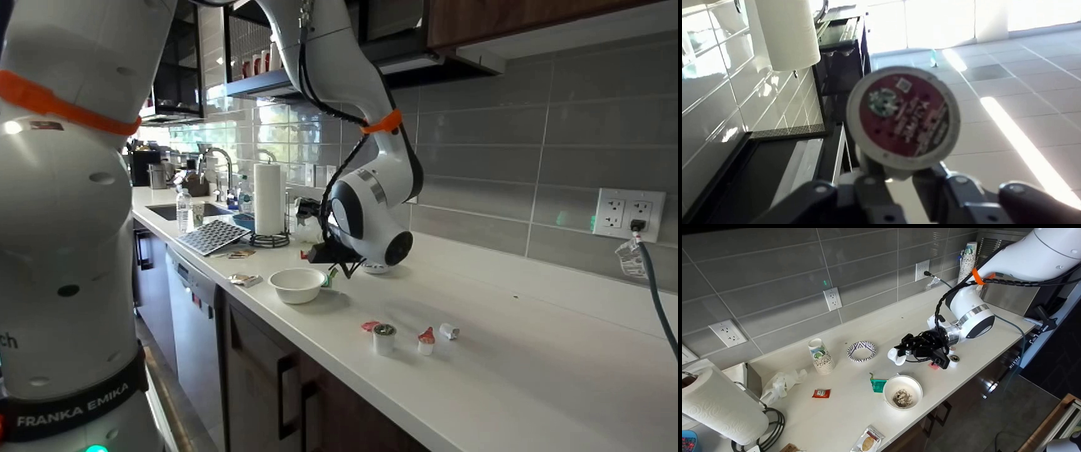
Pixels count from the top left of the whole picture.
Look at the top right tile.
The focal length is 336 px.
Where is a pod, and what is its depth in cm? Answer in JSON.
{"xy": [903, 117], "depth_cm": 13.6}
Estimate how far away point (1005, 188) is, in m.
0.121
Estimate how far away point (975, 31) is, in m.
4.391
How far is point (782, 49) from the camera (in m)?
0.605
